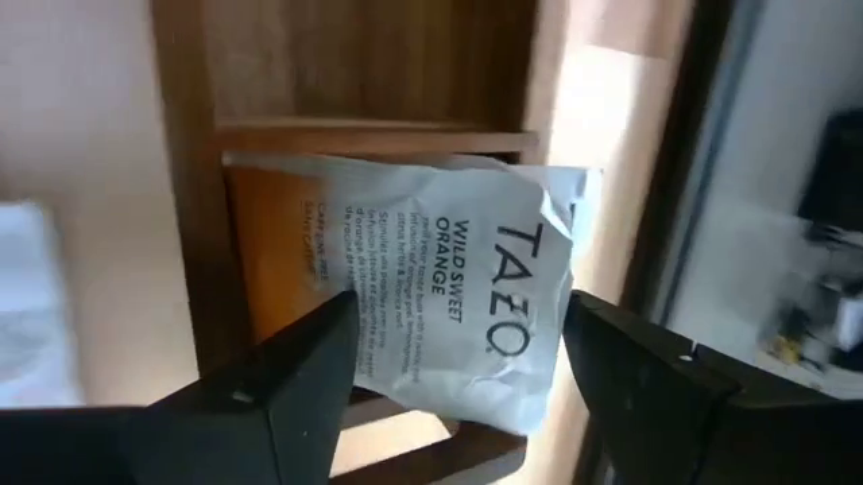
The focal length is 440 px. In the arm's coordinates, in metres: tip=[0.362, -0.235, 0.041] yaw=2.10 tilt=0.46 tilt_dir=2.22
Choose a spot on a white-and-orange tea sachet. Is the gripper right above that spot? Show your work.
White-and-orange tea sachet: pixel (452, 317)
Spot straight below the gripper: (471, 315)
Gap right in the picture ≈ -0.009 m
Gap up in the picture ≈ 0.005 m
Picture right, in the arm's axes = (cos(yaw), sin(yaw)) = (cos(2.10), sin(2.10)) = (-0.505, 0.863)
Picture up, in the arm's axes = (-sin(yaw), cos(yaw)) = (-0.863, -0.505)
Move = gap right × picture right + gap up × picture up = -0.009 × (-0.505, 0.863) + 0.005 × (-0.863, -0.505) = (0.000, -0.010) m
Target = tip + move = (0.362, -0.235) + (0.000, -0.010) = (0.362, -0.245) m
Distance to move = √(0.000² + (-0.010)²) = 0.010 m
Lined up (within 0.02 m)? 0.010 < 0.02, so yes
